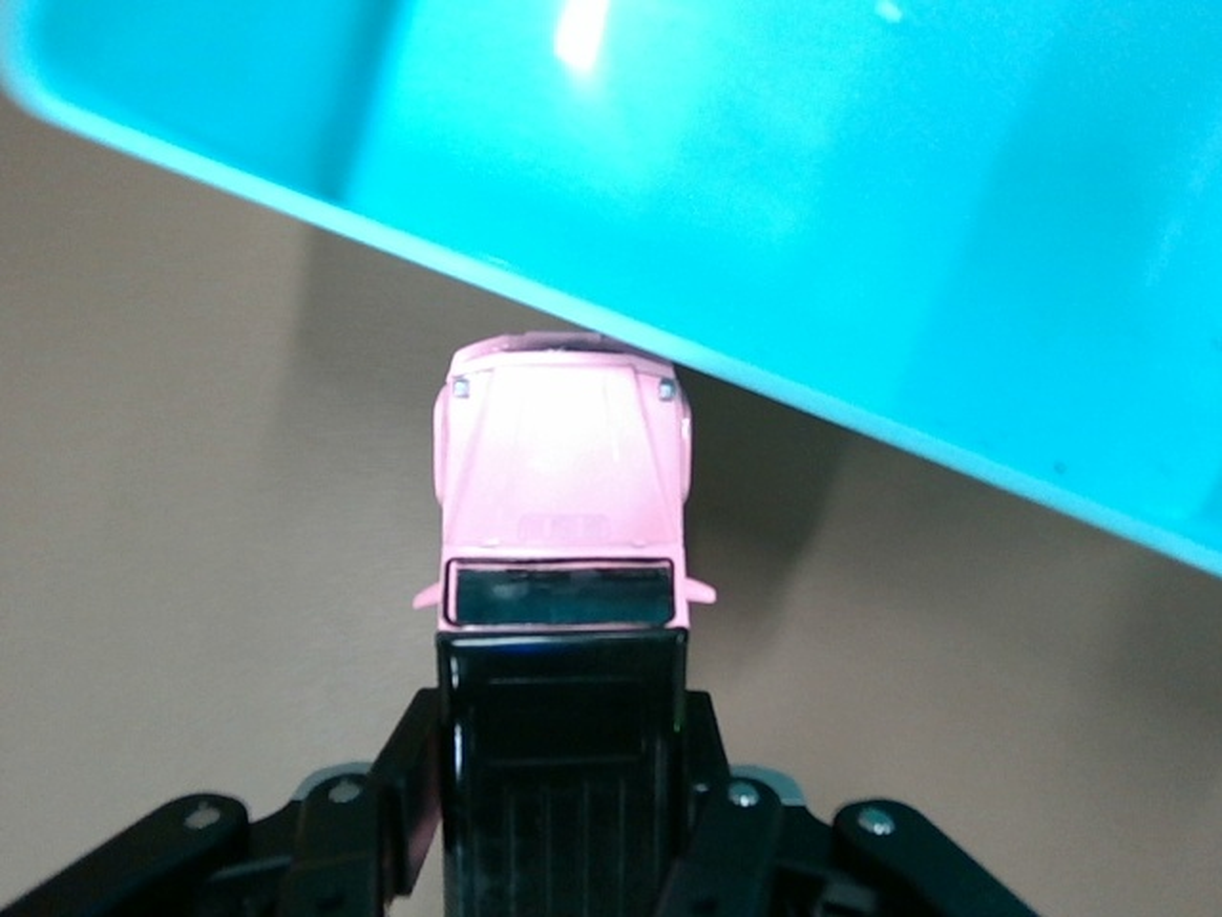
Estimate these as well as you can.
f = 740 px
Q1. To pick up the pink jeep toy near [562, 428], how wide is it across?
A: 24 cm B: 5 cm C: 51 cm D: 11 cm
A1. B

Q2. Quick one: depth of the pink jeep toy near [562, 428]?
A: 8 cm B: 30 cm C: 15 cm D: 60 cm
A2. C

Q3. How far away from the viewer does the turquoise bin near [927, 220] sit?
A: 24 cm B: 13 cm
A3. A

